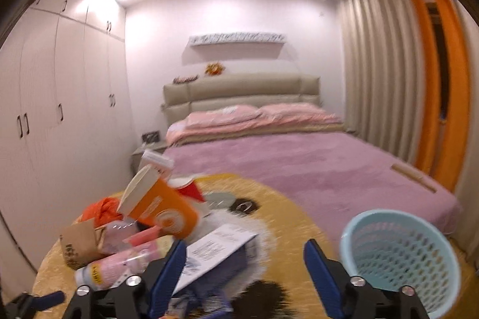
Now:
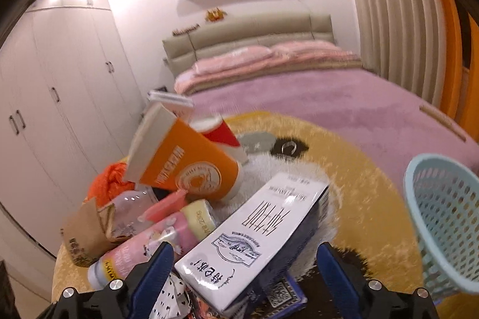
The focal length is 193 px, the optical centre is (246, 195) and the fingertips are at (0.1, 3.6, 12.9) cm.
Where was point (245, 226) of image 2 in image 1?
[193, 253]
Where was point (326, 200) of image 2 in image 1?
[255, 244]
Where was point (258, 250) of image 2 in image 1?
[198, 267]
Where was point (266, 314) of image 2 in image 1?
[202, 315]
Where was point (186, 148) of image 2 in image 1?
[163, 198]
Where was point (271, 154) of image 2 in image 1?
[230, 210]
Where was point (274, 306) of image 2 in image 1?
[208, 310]
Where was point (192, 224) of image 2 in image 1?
[160, 249]
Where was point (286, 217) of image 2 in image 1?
[222, 251]
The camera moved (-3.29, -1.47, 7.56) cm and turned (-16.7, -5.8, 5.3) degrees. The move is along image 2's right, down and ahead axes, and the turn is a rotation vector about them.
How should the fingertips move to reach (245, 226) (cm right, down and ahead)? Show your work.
Match in image 1: (193, 253)
Lens distortion: too large to triangulate
Depth by eye ≈ 14.4 cm
Right of the camera = (x - centre x) × depth / focal length = (245 - 246) × 14.4 / 193 = -0.1 cm
Down from the camera = (y - centre y) × depth / focal length = (226 - 195) × 14.4 / 193 = 2.3 cm
From the fingertips = (right, down, depth) - fingertips = (-0.1, 2.3, 14.4) - (0.1, 3.6, 12.9) = (-0.2, -1.3, 1.5) cm
Between the fingers? no
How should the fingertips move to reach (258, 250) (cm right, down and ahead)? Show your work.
Match in image 1: (198, 267)
Lens distortion: too large to triangulate
Depth by eye ≈ 12.3 cm
Right of the camera = (x - centre x) × depth / focal length = (258 - 246) × 12.3 / 193 = 0.8 cm
Down from the camera = (y - centre y) × depth / focal length = (250 - 195) × 12.3 / 193 = 3.5 cm
From the fingertips = (right, down, depth) - fingertips = (0.8, 3.5, 12.3) - (0.1, 3.6, 12.9) = (0.7, -0.1, -0.6) cm
Between the fingers? yes
